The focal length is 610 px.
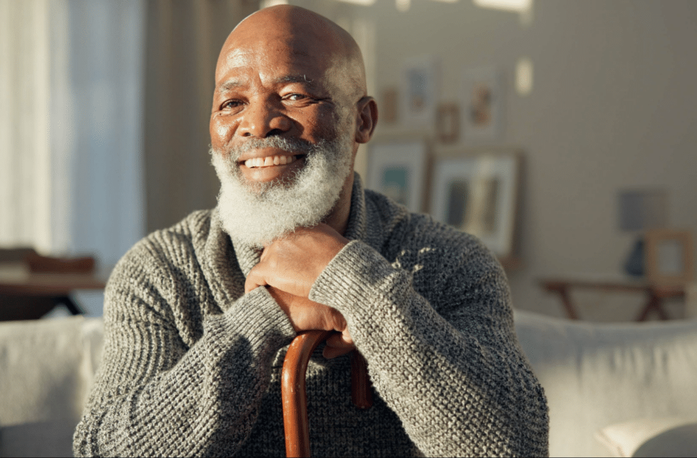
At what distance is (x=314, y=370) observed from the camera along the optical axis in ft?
3.31

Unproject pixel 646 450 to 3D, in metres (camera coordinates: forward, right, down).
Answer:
(1.17, 0.57, 0.43)

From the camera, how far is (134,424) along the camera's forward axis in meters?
0.85

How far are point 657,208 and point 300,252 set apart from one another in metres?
2.84

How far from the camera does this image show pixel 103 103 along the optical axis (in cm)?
381

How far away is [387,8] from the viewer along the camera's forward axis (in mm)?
4469

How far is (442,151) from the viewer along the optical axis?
422 cm

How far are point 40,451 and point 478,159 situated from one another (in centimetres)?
333

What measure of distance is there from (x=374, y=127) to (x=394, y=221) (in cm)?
18

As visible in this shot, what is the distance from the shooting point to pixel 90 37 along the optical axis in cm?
378

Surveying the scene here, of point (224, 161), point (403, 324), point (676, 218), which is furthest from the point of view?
point (676, 218)

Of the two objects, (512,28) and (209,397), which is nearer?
(209,397)

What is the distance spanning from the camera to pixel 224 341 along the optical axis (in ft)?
2.80

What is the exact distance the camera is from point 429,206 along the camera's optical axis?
13.9 feet

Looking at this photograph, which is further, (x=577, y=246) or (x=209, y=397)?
(x=577, y=246)

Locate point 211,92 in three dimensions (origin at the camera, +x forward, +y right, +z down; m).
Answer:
(3.98, -0.90, -0.89)

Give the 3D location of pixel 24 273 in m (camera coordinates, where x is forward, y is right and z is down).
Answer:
(2.61, -1.38, 0.19)

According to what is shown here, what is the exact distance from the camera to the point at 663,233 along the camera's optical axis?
3127 mm

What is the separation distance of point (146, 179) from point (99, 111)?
0.50m

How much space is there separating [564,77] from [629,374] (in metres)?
2.73

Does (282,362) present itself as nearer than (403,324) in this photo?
No

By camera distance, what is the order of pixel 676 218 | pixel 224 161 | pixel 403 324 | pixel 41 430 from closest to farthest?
pixel 403 324 < pixel 224 161 < pixel 41 430 < pixel 676 218

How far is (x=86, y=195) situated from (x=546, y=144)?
2.90 metres
